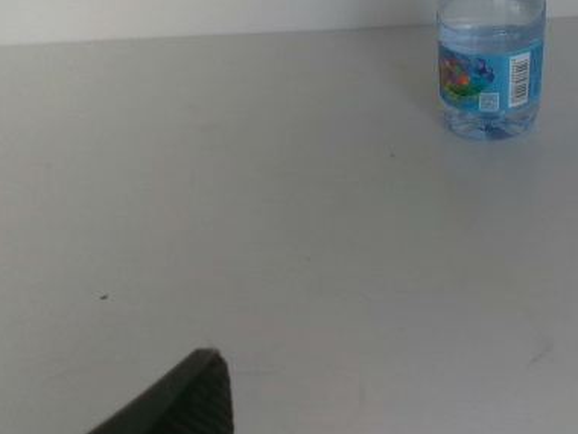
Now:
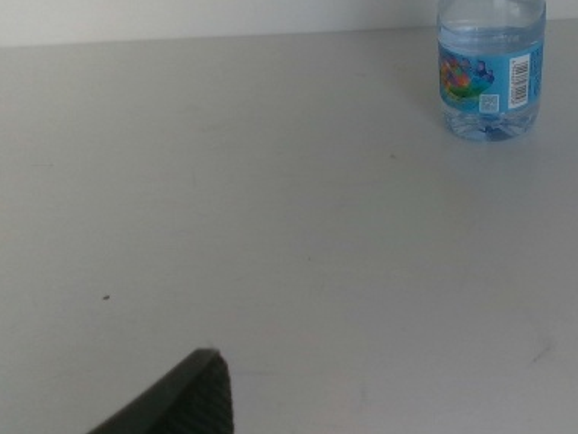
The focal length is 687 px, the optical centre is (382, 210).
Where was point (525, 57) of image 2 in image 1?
[525, 55]
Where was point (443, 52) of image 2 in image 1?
[443, 50]
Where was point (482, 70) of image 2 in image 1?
[482, 69]
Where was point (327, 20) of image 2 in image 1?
[326, 18]
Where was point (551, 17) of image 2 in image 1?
[551, 15]
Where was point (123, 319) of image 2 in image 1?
[121, 319]
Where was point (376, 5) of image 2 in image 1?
[375, 3]
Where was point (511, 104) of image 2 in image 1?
[511, 102]
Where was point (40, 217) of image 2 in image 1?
[37, 216]
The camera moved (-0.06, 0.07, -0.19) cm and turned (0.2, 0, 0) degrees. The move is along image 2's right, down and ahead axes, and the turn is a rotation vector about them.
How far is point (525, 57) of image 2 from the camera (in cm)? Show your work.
Same point in image 1: (525, 55)
Lens distortion: small
With the camera's turn undone = (525, 55) rotated by (-0.2, 0, 0) degrees = (525, 58)
Disparity in y = 58 - 57 = 1 px, too small to triangulate
Estimated depth: about 42.7 cm
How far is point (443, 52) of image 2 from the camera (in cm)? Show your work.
Same point in image 1: (443, 50)
Lens distortion: small
With the camera's turn undone = (443, 50) rotated by (-0.2, 0, 0) degrees = (443, 53)
Disparity in y = 53 - 52 = 1 px, too small to triangulate
Estimated depth: about 44.2 cm
